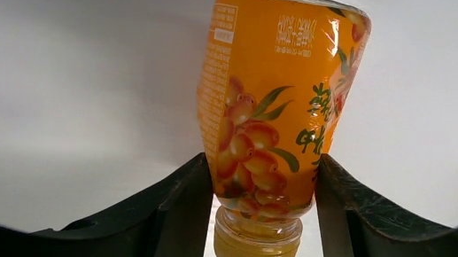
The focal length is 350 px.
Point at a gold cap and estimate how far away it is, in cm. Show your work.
Position in the image: (252, 254)
Opposite edges: (215, 239), (296, 251)
Size in the image = sqrt((296 - 215)^2 + (251 - 239)^2) = 82 px
Real size: about 3.4 cm
Distance from the camera = focal length * real size / size in the image = 350 * 3.4 / 82 = 14.5 cm
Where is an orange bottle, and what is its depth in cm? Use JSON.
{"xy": [285, 50], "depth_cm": 10.9}
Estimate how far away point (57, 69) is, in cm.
16.9
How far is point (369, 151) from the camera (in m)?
0.26
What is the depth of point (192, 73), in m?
0.20
